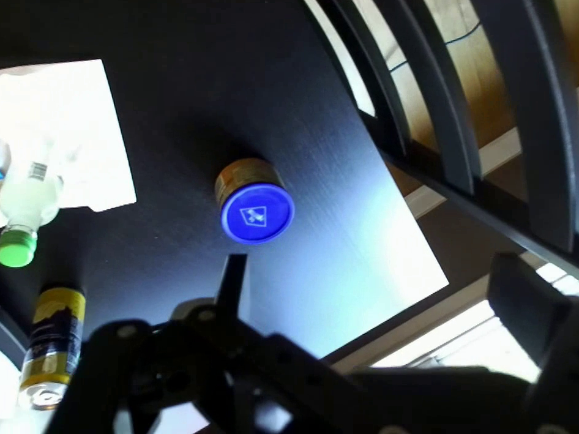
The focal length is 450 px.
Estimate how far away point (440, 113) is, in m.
0.488
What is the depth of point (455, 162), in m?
0.529
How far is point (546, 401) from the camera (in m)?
0.076
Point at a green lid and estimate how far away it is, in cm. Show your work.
Location: (16, 245)
Edge pixels: (10, 267), (21, 230)
Size in the image = √((21 - 10)² + (267 - 230)²) = 39 px
Actual size ≈ 3.0 cm
Depth = focal length · actual size / size in the image = 450 · 3.0 / 39 = 34.6 cm
